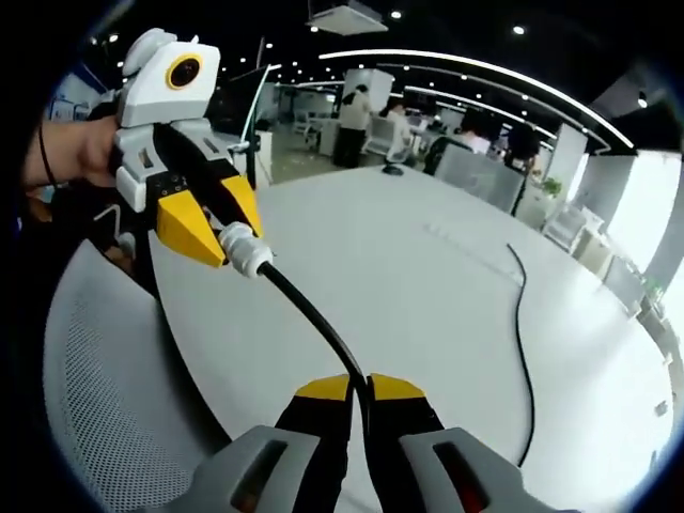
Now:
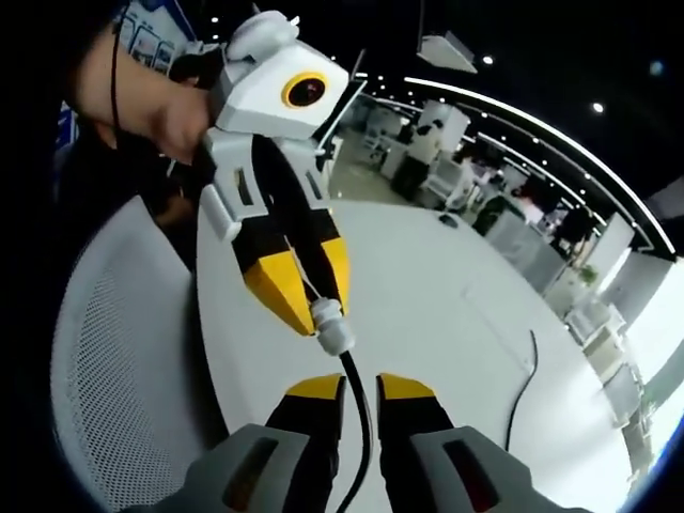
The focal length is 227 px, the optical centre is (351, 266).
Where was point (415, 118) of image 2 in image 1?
[339, 91]
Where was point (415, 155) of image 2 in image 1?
[348, 125]
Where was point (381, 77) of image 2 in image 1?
[295, 63]
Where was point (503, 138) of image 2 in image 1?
[432, 84]
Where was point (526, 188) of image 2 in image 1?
[465, 124]
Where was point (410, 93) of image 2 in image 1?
[328, 69]
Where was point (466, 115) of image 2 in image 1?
[389, 74]
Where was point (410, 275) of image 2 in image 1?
[366, 228]
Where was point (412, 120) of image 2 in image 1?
[336, 94]
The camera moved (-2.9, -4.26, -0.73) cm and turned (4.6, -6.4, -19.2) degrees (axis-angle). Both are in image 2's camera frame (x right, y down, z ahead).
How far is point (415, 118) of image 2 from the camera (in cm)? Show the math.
Same point in image 1: (339, 91)
Lens distortion: too large to triangulate
Depth ≈ 429.3 cm
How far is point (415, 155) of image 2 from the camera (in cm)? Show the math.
Same point in image 1: (348, 125)
Lens distortion: too large to triangulate
Depth ≈ 319.3 cm
